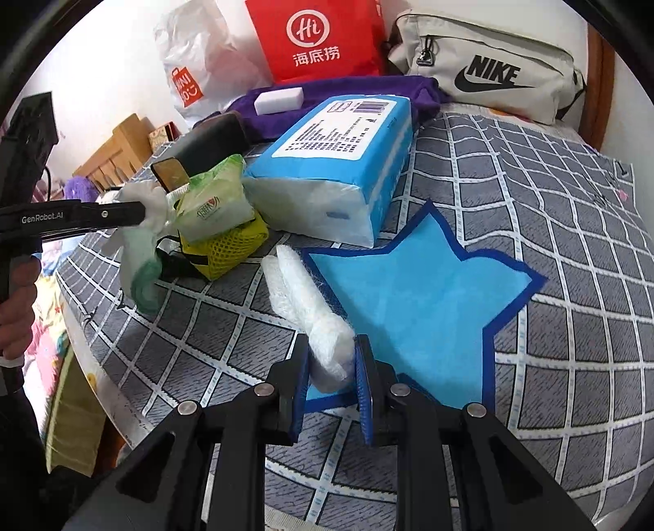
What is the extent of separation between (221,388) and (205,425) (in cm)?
7.6

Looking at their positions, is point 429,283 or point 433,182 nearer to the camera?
point 429,283

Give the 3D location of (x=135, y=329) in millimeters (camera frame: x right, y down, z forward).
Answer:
(-176, 46, 170)

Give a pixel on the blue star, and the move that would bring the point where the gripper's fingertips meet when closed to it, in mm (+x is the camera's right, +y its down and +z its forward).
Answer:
[413,302], offset (44, -23, 6)

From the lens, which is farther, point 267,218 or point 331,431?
point 267,218

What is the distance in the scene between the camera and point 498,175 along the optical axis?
0.561 ft

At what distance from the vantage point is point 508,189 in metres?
0.16

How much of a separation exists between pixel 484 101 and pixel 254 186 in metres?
0.41

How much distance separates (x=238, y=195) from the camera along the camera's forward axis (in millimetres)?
148

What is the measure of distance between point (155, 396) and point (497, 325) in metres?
0.22

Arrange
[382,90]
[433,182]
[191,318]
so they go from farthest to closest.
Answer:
[382,90] > [433,182] > [191,318]

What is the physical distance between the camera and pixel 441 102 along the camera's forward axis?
310 mm

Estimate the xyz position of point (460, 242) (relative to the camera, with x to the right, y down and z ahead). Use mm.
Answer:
(86, -24, 152)

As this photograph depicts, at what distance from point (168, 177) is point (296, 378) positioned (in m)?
0.31

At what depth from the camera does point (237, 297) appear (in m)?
0.16

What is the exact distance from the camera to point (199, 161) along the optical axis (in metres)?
0.24

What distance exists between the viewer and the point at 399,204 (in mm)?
183

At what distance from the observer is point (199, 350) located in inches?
5.85
